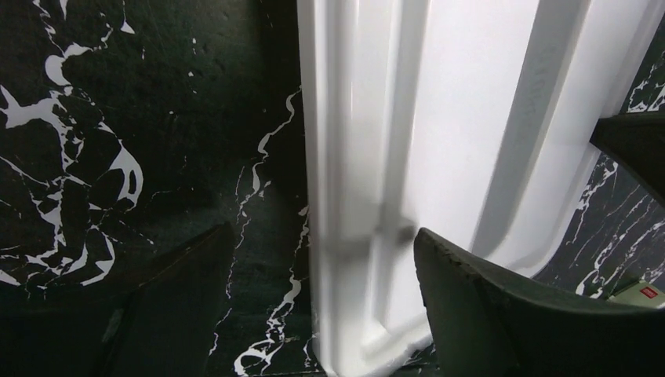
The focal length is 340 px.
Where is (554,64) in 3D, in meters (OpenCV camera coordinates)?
(0.115, -0.065, 0.170)

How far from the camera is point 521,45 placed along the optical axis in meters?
0.153

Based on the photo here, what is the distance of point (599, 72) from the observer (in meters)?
0.190

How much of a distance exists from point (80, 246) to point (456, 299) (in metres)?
0.157

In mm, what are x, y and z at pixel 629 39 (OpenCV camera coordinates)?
(175, -88, 193)

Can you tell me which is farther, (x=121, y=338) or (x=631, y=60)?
(x=631, y=60)

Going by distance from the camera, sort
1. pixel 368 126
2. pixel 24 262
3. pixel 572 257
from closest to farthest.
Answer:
pixel 368 126 < pixel 24 262 < pixel 572 257

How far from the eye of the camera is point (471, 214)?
183 millimetres

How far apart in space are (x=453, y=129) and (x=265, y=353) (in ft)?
0.616

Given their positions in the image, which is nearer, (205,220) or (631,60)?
(205,220)

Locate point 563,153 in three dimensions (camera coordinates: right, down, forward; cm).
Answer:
(14.7, -2.4, 20.7)

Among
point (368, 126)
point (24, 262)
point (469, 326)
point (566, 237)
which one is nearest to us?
point (469, 326)

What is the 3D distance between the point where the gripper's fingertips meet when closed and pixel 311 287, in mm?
79

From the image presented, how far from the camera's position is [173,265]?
9.6 centimetres

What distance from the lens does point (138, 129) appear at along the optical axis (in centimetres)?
13.6

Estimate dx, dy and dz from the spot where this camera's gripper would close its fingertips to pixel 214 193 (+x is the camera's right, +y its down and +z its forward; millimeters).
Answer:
(-51, -17, 11)

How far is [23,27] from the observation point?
10.9 cm

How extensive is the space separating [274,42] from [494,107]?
4.17 inches

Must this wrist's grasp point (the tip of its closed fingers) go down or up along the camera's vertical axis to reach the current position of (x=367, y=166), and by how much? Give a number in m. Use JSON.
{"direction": "up", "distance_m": 0.027}

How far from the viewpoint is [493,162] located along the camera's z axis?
177mm

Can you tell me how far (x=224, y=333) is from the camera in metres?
0.209

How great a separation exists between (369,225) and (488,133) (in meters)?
0.078

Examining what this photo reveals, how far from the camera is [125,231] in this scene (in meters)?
0.154

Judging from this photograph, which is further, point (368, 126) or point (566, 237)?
point (566, 237)

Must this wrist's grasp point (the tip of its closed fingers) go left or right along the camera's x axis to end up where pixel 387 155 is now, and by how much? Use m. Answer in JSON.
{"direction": "right", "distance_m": 0.025}

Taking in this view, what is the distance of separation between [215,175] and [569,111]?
19.7cm

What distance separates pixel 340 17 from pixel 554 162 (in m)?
0.177
